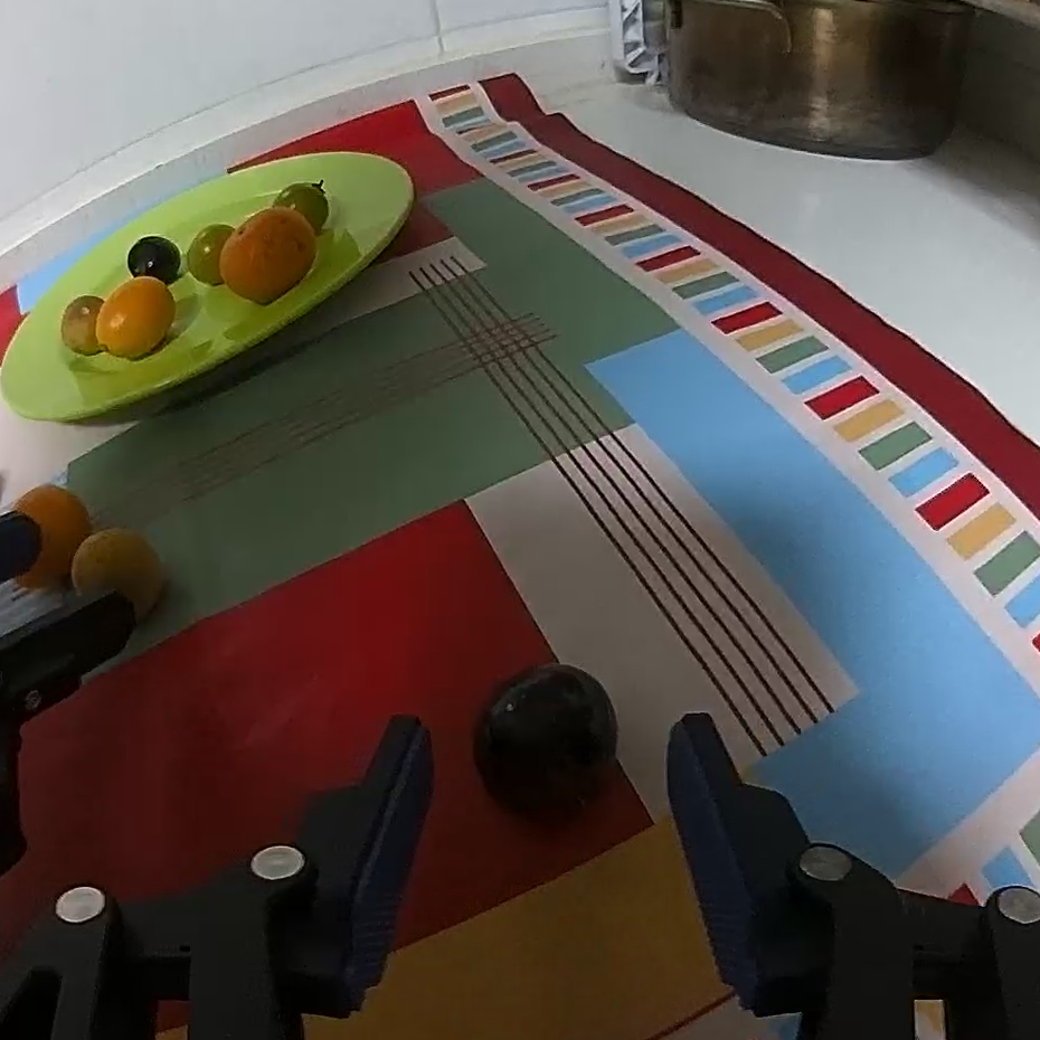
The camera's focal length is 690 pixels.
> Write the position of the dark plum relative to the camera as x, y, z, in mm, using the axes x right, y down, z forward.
(0, 35, 119)
